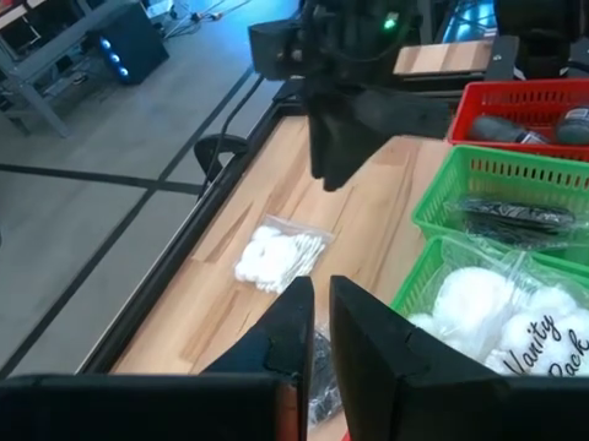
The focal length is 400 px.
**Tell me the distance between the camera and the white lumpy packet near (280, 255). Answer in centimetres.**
Approx. 42.4 cm.

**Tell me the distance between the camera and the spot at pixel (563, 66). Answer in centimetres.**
Approx. 45.1 cm.

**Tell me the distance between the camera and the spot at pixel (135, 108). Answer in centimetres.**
Approx. 306.7 cm.

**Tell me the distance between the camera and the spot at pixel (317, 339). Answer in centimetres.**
Approx. 36.5 cm.

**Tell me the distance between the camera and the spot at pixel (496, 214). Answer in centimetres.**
Approx. 33.2 cm.

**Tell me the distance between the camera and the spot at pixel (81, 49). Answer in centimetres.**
Approx. 336.4 cm.

